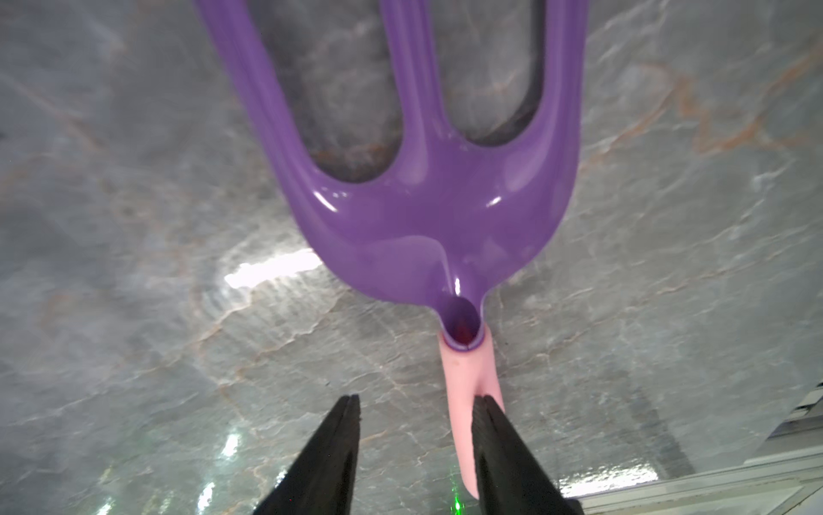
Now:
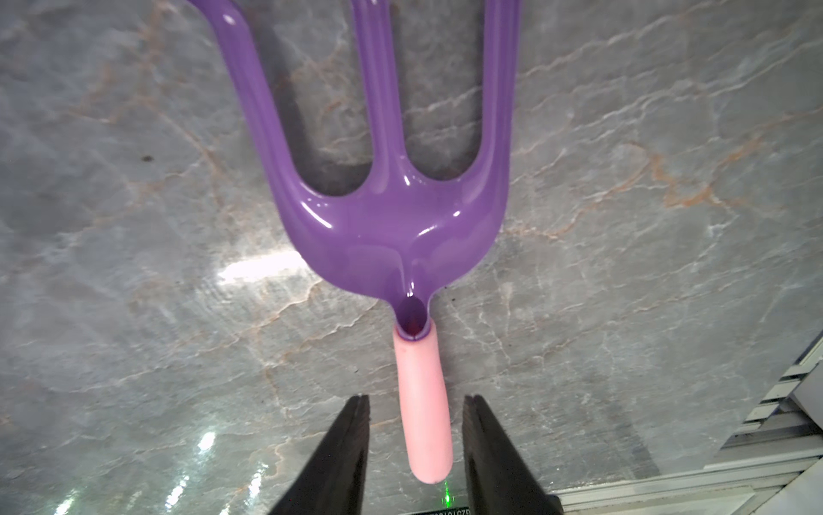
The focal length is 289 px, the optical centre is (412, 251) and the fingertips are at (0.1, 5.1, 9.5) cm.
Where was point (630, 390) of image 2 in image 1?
[656, 385]
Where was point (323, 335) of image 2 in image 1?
[280, 345]
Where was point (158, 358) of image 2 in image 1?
[93, 383]
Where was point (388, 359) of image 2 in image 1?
[362, 368]
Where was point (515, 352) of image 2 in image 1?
[513, 351]
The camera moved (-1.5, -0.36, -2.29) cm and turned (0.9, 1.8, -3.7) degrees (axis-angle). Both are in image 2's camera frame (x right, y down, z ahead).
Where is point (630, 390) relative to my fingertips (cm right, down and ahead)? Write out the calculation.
Match in image 1: (656, 385)
Lens distortion: small, but non-square pixels can throw off triangulation
Depth ≈ 16.8 cm
Right of the camera ≈ 12.7 cm
Down from the camera ≈ 7.6 cm
From the fingertips = (right, down, depth) - fingertips = (12.7, 7.6, 16.8) - (0.1, 5.1, 9.5) = (12.6, 2.5, 7.3) cm
Would closing now pinch that exact spot? no
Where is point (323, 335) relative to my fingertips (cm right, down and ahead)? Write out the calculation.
Match in image 1: (280, 345)
Lens distortion: small
With the camera's turn undone = (280, 345) rotated by (-0.9, -1.8, 3.7) degrees = (262, 342)
Shift in x = 262 - 323 = -61 px
Pixels from centre = 262 - 412 = -150 px
Depth = (focal length × move right - pixels from centre × move ahead) / shift = (289 × (-1.5) - (-150) × (-2.29)) / (-61) = (-433.5 - 343.5) / (-61) = -777 / (-61) = 12.7 cm
Right of the camera ≈ -4.0 cm
Down from the camera ≈ 3.5 cm
From the fingertips = (right, down, depth) - fingertips = (-4.0, 3.5, 12.7) - (0.1, 5.1, 9.5) = (-4.1, -1.6, 3.2) cm
Would closing now pinch that exact spot? no
